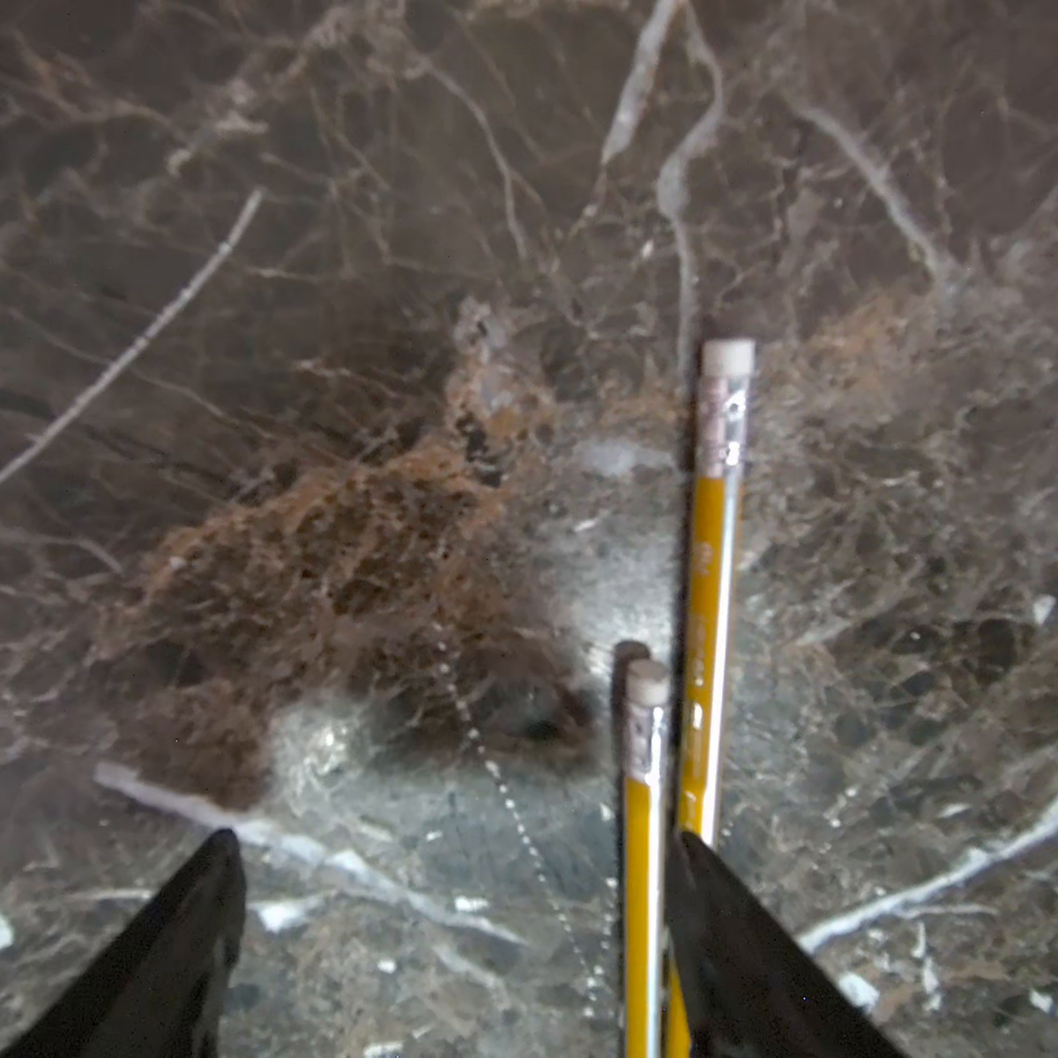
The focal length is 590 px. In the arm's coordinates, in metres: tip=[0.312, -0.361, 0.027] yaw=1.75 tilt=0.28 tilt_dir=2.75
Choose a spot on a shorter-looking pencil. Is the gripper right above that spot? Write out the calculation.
Shorter-looking pencil: pixel (643, 826)
Where the gripper would land: (440, 799)
Error right in the image ≈ 0.037 m
Error up in the image ≈ -0.007 m
Image right, in the arm's axes = (cos(yaw), sin(yaw)) = (cos(1.75), sin(1.75)) = (-0.178, 0.984)
Image up, in the arm's axes = (-sin(yaw), cos(yaw)) = (-0.984, -0.178)
Move = error right * image right + error up * image up = 0.037 * (-0.178, 0.984) + (-0.007) * (-0.984, -0.178) = (0.000, 0.038) m
New position = tip + move = (0.312, -0.361) + (0.000, 0.038) = (0.312, -0.323) m
Length of the move = sqrt(0.000^2 + 0.038^2) = 0.038 m
Lined up (within 0.02 m)? 0.038 >= 0.02, so no
